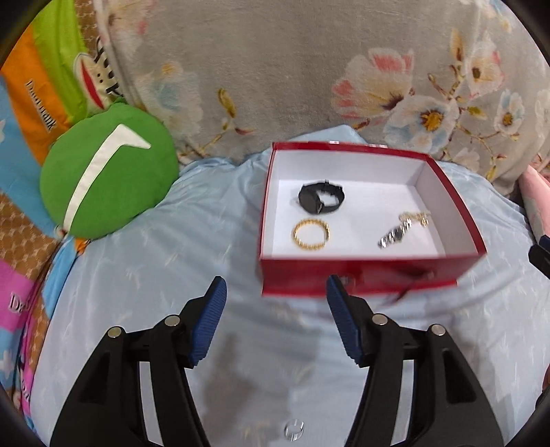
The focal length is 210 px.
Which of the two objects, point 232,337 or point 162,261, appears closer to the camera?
point 232,337

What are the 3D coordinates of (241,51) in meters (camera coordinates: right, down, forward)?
(-0.062, -0.315, 0.289)

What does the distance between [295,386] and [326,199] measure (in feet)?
1.021

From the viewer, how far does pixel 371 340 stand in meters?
0.067

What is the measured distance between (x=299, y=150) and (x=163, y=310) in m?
0.349

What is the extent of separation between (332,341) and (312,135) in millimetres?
397

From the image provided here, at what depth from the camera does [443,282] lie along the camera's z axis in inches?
9.63

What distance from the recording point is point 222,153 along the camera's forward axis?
0.491m

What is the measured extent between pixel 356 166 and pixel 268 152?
0.638 feet

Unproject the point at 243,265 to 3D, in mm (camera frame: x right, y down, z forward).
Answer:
(-46, 63, 307)

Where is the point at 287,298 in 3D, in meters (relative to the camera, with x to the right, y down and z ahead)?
(0.017, 0.100, 0.266)

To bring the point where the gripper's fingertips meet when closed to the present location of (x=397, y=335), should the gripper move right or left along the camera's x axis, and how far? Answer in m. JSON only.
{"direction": "right", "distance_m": 0.047}

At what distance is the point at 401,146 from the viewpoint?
444mm

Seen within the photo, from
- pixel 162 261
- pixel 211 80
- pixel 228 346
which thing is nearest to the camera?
pixel 228 346

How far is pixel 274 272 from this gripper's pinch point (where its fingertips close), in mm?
99

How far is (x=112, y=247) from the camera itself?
332 millimetres

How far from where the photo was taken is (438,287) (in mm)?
250

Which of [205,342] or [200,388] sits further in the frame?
[200,388]

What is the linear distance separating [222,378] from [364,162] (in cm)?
42.2

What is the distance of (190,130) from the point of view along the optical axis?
0.437 m

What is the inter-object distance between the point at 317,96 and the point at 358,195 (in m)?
0.218

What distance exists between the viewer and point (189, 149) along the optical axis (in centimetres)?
48.6

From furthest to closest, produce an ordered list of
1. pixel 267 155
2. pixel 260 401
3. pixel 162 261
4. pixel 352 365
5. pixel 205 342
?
pixel 267 155 > pixel 162 261 > pixel 352 365 > pixel 260 401 > pixel 205 342

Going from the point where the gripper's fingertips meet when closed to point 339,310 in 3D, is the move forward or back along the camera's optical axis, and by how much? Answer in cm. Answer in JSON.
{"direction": "back", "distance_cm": 3.5}

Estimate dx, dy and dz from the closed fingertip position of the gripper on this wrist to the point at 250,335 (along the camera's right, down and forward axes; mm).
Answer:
(-29, 101, 99)

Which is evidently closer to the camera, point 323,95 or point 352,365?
point 352,365

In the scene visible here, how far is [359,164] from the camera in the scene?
0.380 m
